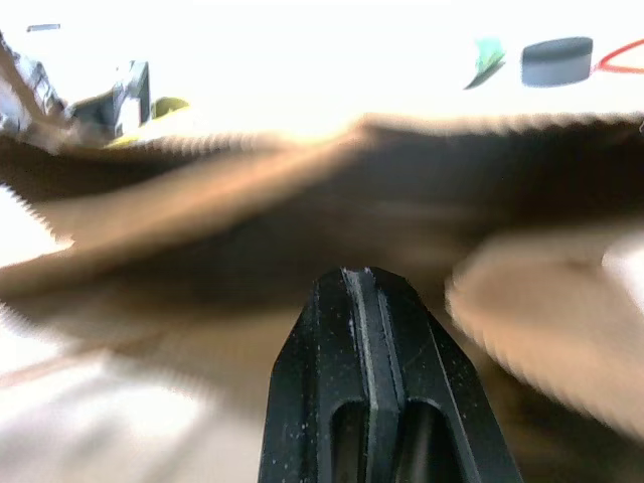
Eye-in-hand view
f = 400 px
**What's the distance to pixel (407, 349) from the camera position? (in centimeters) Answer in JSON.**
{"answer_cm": 6.4}

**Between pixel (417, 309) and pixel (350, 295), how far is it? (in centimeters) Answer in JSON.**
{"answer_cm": 1.3}

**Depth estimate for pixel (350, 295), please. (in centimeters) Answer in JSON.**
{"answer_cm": 7.4}

